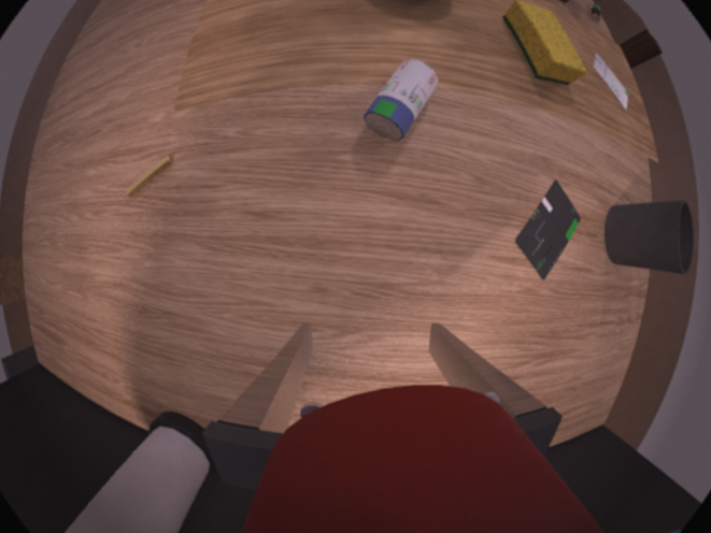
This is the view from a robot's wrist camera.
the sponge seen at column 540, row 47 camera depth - 15.0 cm.
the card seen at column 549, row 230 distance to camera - 19.7 cm.
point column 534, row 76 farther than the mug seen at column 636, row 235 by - 2.7 cm.
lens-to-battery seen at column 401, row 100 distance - 15.1 cm.
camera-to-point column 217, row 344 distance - 19.7 cm.
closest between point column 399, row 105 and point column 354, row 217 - Point column 399, row 105.
